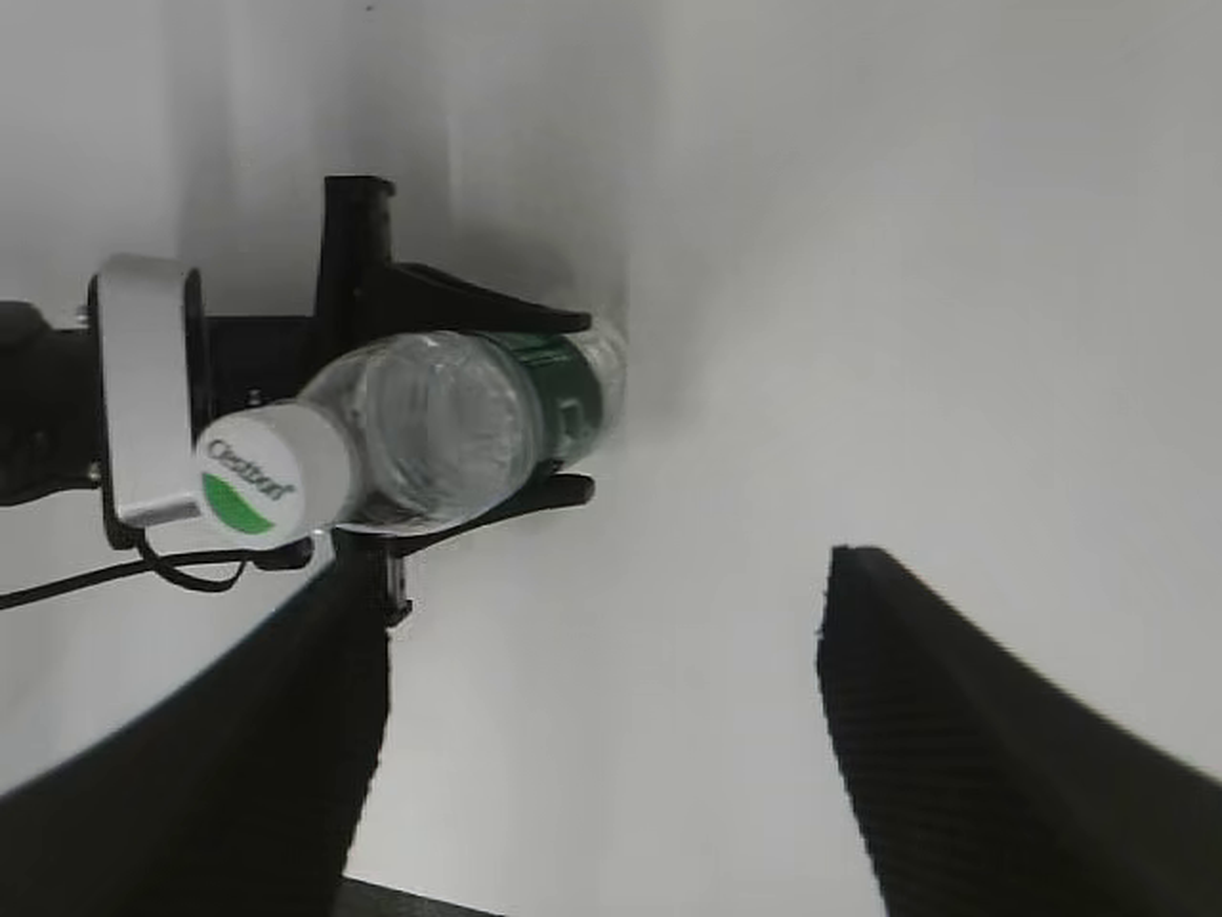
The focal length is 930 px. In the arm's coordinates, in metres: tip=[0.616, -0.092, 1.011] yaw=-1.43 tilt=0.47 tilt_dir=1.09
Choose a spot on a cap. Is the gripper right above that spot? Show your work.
Cap: at (273, 470)
Spot straight below the gripper: (848, 388)
Offset right in the image: about -0.110 m
Offset up in the image: about -0.003 m
Image right, in the arm's axes = (cos(yaw), sin(yaw)) = (cos(-1.43), sin(-1.43)) = (0.140, -0.990)
Image up, in the arm's axes = (-sin(yaw), cos(yaw)) = (0.990, 0.140)
Move = offset right * image right + offset up * image up = -0.110 * (0.140, -0.990) + (-0.003) * (0.990, 0.140) = (-0.018, 0.108) m
New position = tip + move = (0.616, -0.092) + (-0.018, 0.108) = (0.598, 0.016) m
Length of the move = sqrt((-0.018)^2 + 0.108^2) = 0.109 m
Lined up (within 0.02 m)? 0.109 >= 0.02, so no
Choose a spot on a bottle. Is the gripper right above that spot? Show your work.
Bottle: at (470, 413)
Spot straight below the gripper: (848, 388)
Offset right in the image: about -0.098 m
Offset up in the image: about 0.002 m
Image right, in the arm's axes = (cos(yaw), sin(yaw)) = (cos(-1.43), sin(-1.43)) = (0.140, -0.990)
Image up, in the arm's axes = (-sin(yaw), cos(yaw)) = (0.990, 0.140)
Move = offset right * image right + offset up * image up = -0.098 * (0.140, -0.990) + 0.002 * (0.990, 0.140) = (-0.012, 0.097) m
New position = tip + move = (0.616, -0.092) + (-0.012, 0.097) = (0.604, 0.005) m
Length of the move = sqrt((-0.012)^2 + 0.097^2) = 0.098 m
Lined up (within 0.02 m)? 0.098 >= 0.02, so no
